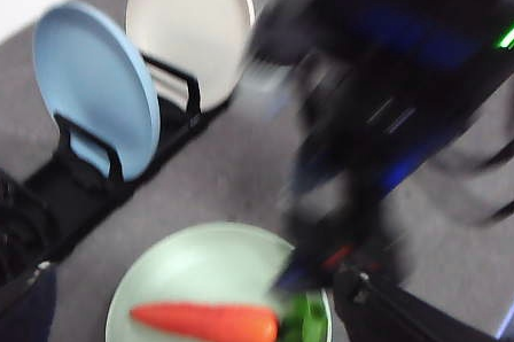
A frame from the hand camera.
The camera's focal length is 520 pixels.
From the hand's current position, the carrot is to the right.
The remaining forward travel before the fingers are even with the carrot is 26.0 cm.
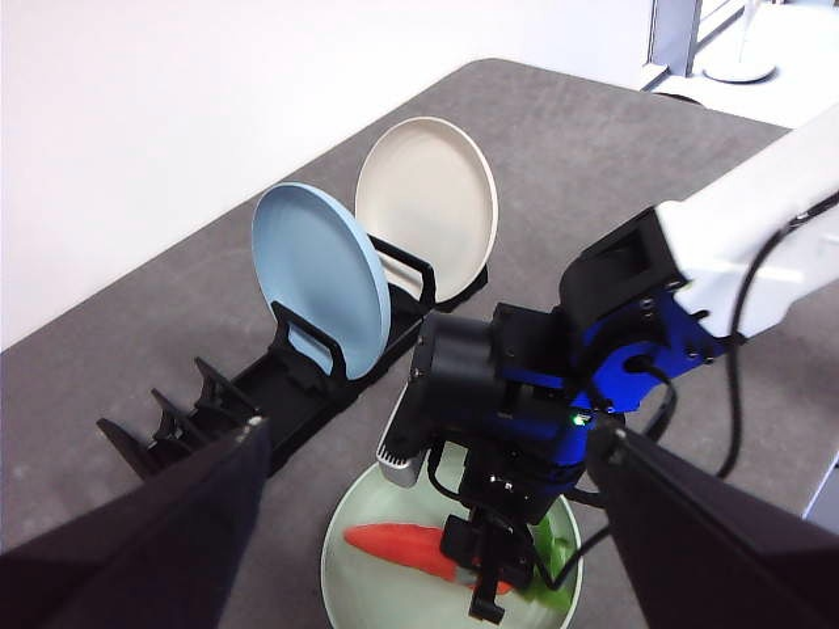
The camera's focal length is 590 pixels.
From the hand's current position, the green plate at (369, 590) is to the left.
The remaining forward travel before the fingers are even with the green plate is 25.0 cm.
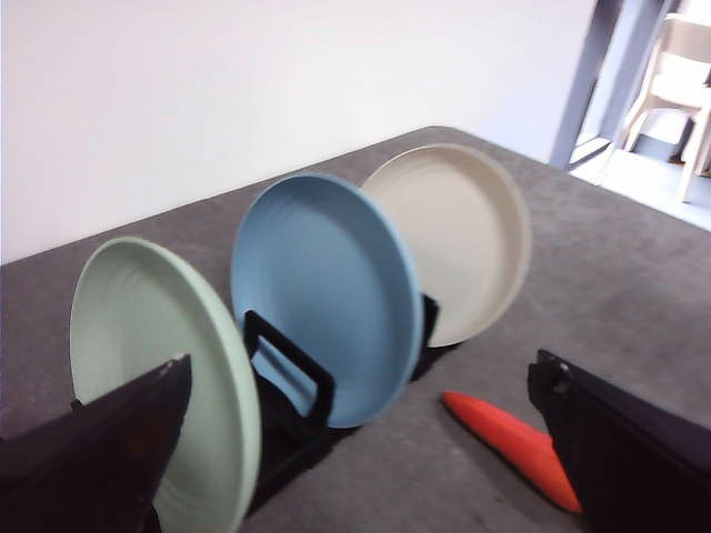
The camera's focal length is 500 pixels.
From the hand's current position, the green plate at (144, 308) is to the left.
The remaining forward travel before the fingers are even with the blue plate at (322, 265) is 28.2 cm.
